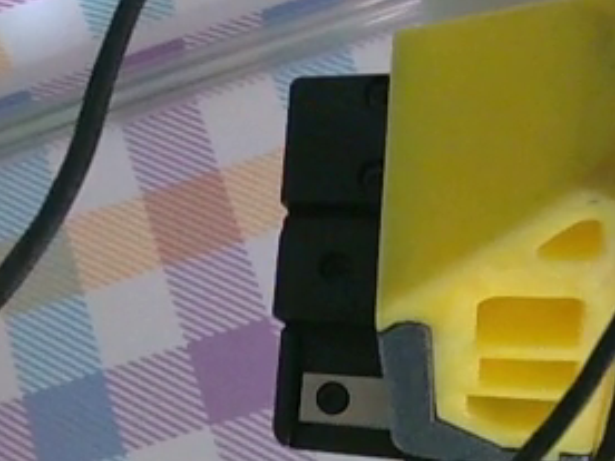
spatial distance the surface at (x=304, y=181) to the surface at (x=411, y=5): 86.4 cm
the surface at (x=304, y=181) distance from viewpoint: 15.5 cm
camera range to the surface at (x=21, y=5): 80.9 cm
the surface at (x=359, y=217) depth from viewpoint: 15.5 cm
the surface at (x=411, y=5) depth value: 98.0 cm
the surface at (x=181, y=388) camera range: 85.0 cm
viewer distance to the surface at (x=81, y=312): 88.2 cm
